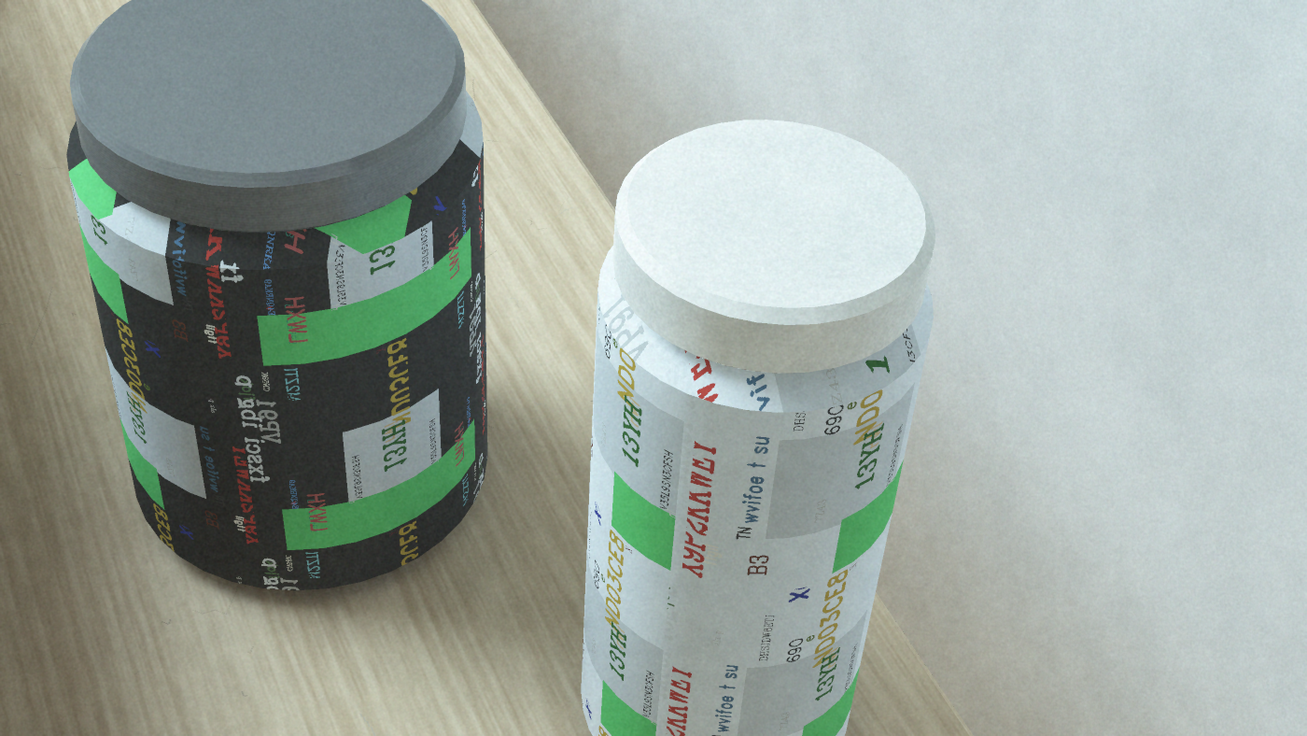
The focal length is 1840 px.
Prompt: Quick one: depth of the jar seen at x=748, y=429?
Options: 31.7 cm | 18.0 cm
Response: 31.7 cm

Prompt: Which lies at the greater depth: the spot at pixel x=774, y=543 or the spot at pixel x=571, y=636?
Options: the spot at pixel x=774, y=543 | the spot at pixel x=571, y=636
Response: the spot at pixel x=571, y=636

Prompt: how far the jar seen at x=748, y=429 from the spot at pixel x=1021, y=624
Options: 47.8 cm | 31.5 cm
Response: 47.8 cm

